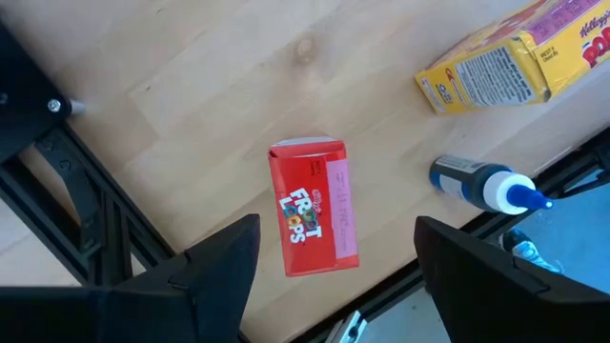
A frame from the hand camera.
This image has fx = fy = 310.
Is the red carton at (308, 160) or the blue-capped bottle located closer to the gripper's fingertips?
The red carton.
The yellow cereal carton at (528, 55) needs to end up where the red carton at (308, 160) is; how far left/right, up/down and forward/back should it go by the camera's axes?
Left: 113 millimetres; down: 54 millimetres; forward: 3 millimetres.
